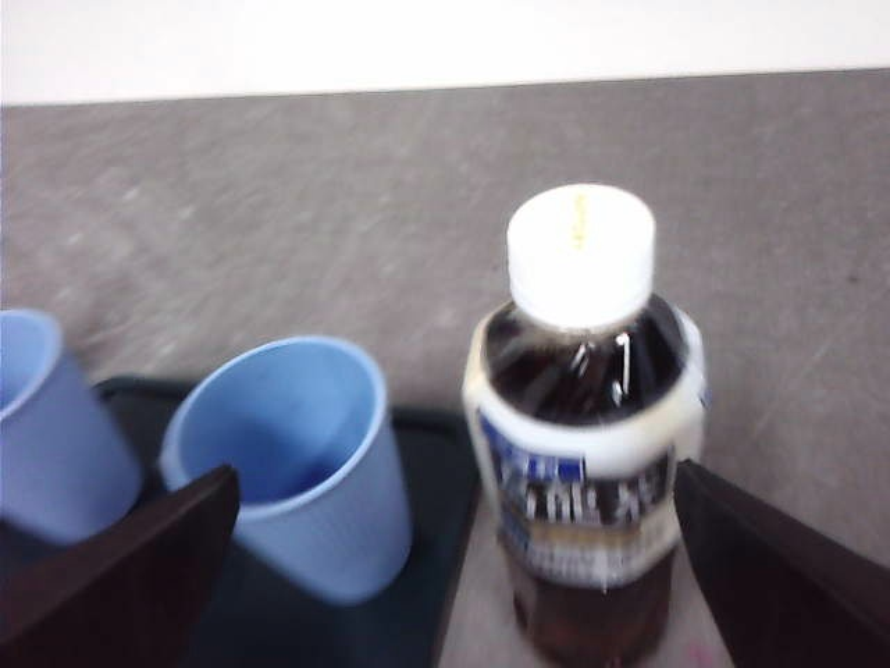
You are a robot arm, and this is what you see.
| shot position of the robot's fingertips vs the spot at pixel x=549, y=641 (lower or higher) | higher |
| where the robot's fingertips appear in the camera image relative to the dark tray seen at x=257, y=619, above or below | above |
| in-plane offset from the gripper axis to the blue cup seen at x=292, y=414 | left: 7cm; down: 6cm |
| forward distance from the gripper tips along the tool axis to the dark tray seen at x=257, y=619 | 12cm |
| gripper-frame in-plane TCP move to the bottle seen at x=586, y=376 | right: 3cm; up: 1cm |
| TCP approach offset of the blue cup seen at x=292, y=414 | 15cm |
